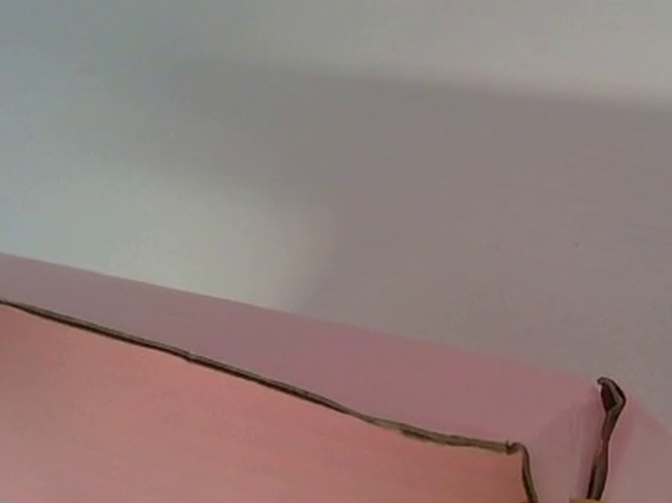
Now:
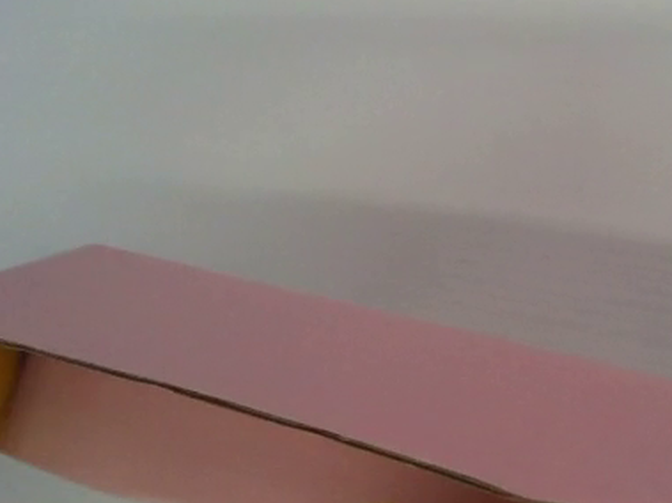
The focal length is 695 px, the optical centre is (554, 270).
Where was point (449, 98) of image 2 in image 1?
[460, 60]
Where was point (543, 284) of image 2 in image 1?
[565, 290]
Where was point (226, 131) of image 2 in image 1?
[226, 97]
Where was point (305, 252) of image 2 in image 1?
[316, 242]
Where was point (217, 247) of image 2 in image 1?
[227, 232]
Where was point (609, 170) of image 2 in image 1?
[638, 155]
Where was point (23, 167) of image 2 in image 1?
[30, 134]
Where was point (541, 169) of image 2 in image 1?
[563, 151]
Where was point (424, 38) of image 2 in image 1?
out of view
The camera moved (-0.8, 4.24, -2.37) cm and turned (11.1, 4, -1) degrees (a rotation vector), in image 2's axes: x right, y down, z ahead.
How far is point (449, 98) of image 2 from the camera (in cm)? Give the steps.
Match in image 1: (460, 60)
Lens distortion: small
Without the rotation = (460, 60) rotated by (-11.1, -4, 1) degrees = (417, 197)
Parallax in y = 197 - 98 = 99 px
Pixels from centre = 197 - 270 = -73 px
Depth = (focal length · move down - pixels from centre · move ahead) / parallax = (695 · 4.24 - (-73) · (-2.37)) / 99 = (2946.8 - 173.01) / 99 = 2773.79 / 99 = 28.0 cm
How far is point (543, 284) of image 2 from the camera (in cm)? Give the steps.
Match in image 1: (565, 290)
Lens distortion: small
Without the rotation = (565, 290) rotated by (-11.1, -4, 1) degrees = (514, 427)
Parallax in y = 427 - 284 = 143 px
Pixels from centre = 427 - 270 = 157 px
Depth = (focal length · move down - pixels from centre · move ahead) / parallax = (695 · 4.24 - 157 · (-2.37)) / 143 = (2946.8 - (-372.09)) / 143 = 3318.89 / 143 = 23.2 cm
